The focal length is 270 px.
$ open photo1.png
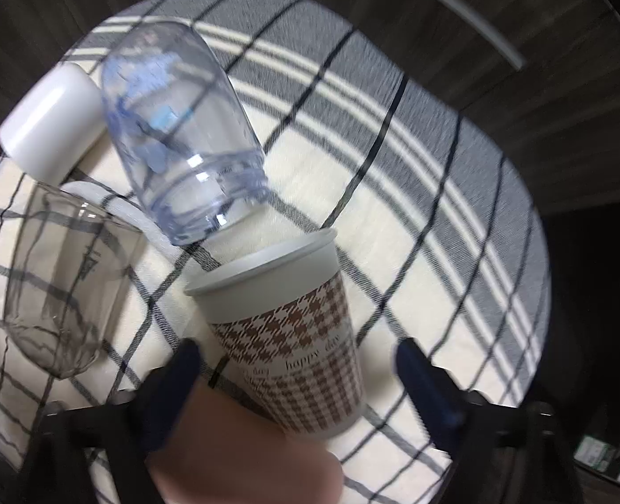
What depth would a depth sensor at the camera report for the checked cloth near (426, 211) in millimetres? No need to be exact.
182 millimeters

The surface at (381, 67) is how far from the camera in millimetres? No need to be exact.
187 millimeters

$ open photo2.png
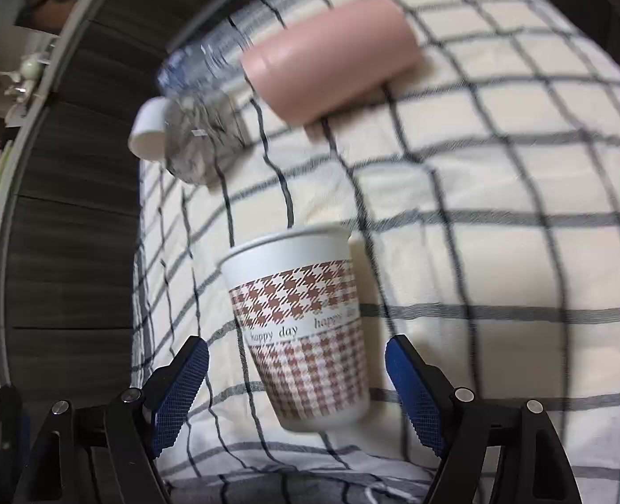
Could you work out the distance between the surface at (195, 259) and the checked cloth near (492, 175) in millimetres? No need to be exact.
248 millimeters

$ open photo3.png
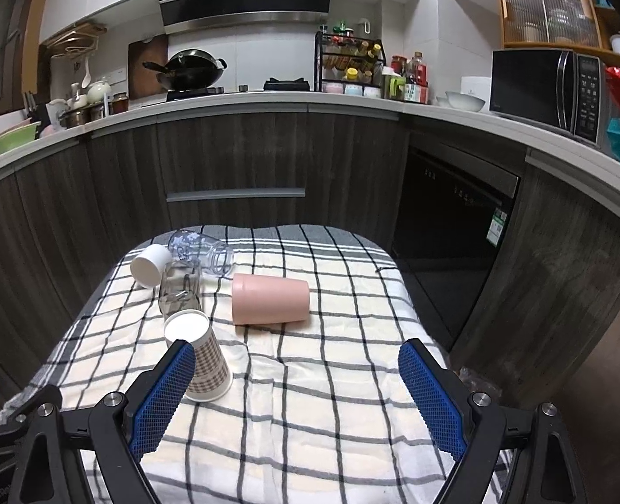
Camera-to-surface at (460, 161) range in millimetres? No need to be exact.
661 millimeters

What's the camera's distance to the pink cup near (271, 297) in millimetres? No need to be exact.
359 millimeters

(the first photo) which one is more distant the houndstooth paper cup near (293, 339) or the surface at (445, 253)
The surface at (445, 253)

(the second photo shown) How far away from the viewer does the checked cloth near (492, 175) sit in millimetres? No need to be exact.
122 millimeters

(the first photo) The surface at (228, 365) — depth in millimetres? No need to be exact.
148 millimeters

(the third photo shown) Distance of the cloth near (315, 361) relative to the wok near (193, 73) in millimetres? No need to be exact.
1228 millimeters

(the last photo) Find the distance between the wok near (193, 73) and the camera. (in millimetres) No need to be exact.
937 millimeters

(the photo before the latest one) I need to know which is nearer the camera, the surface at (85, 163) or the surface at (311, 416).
The surface at (311, 416)

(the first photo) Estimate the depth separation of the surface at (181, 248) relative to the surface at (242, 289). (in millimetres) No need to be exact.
54 millimeters

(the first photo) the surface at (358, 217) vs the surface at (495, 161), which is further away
The surface at (495, 161)

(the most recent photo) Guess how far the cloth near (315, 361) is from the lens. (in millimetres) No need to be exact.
325 millimeters

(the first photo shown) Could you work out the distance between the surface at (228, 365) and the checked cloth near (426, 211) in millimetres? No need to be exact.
168 millimeters

